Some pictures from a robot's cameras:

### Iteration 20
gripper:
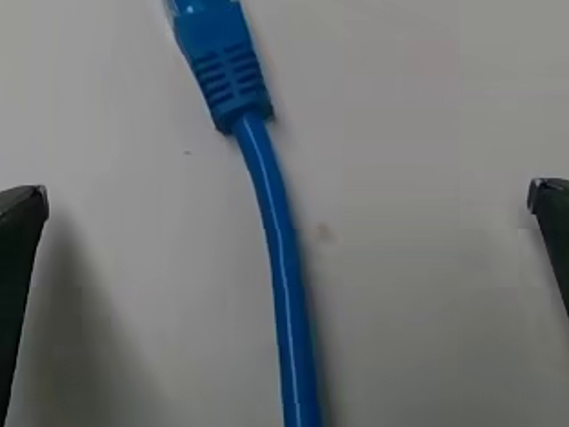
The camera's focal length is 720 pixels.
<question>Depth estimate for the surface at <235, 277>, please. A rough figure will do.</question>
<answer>108 millimetres</answer>
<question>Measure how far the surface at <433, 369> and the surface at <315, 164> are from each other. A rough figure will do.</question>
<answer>35 millimetres</answer>

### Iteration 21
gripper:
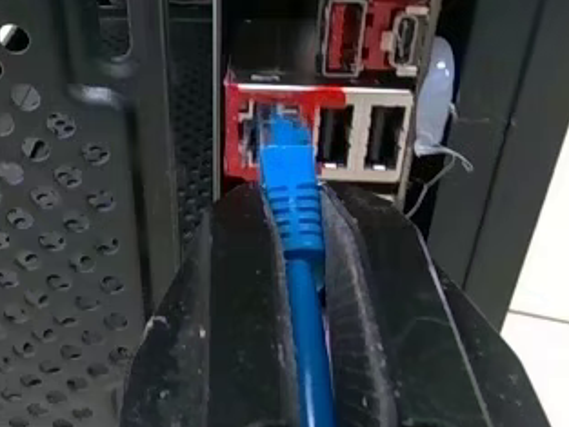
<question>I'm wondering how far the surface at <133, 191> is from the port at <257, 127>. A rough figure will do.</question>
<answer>26 millimetres</answer>
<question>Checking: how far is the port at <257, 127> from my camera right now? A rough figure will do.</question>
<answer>118 millimetres</answer>
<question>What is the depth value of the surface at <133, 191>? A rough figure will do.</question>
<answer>126 millimetres</answer>
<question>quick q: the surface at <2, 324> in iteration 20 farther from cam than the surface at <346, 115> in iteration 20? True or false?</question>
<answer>false</answer>
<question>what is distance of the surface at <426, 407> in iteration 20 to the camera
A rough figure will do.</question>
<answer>100 millimetres</answer>
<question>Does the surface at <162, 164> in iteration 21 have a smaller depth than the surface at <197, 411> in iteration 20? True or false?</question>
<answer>false</answer>
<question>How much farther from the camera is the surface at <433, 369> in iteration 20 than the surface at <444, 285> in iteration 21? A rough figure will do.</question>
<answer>30 millimetres</answer>
